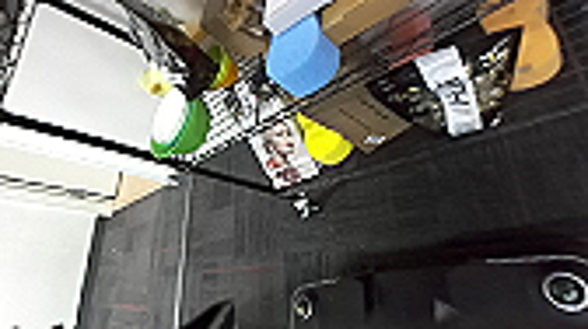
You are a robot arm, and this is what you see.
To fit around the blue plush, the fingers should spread 9.5 centimeters.
